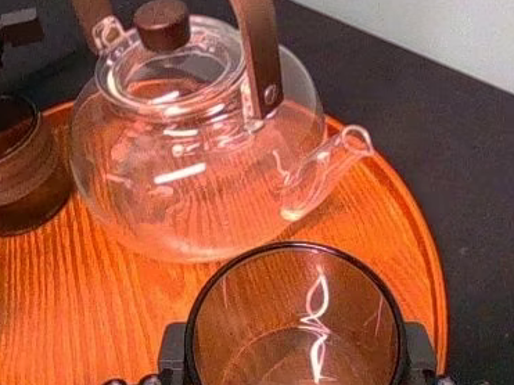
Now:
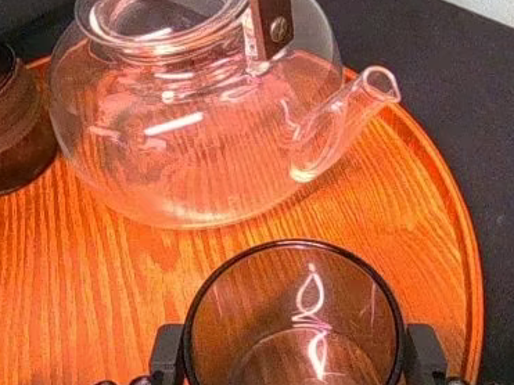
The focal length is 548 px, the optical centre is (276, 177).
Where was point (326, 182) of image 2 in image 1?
[312, 219]
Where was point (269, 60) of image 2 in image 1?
[263, 118]
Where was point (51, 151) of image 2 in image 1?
[65, 194]
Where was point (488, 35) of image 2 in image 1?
[453, 84]
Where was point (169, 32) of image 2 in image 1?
[177, 96]
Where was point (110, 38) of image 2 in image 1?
[126, 100]
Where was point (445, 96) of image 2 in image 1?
[415, 140]
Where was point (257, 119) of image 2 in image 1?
[250, 165]
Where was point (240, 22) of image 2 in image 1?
[238, 87]
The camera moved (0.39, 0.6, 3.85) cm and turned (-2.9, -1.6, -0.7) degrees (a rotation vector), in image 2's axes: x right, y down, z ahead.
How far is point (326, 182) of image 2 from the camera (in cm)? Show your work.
In image 1: (312, 219)
Lens distortion: small
Corrected for the turn = (312, 219) rotated by (2.9, 1.6, 0.7) degrees = (327, 192)
Shift in y = 192 - 182 = 10 px
Pixels from centre = 192 - 177 = 15 px
Depth = (focal length · move down - pixels from centre · move ahead) / shift = (548 · 0.6 - 15 · 3.85) / 10 = (328.8 - 57.75) / 10 = 271.05 / 10 = 27.1 cm
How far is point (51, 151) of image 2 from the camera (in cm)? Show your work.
In image 1: (65, 194)
Lens distortion: small
Corrected for the turn = (65, 194) rotated by (2.9, 1.6, 0.7) degrees = (82, 164)
Shift in x = 82 - 51 = 31 px
Pixels from centre = 82 - 276 = -194 px
Depth = (focal length · move right - pixels from centre · move ahead) / shift = (548 · 0.39 - (-194) · 3.85) / 31 = (213.72 - (-746.9)) / 31 = 960.62 / 31 = 31.0 cm
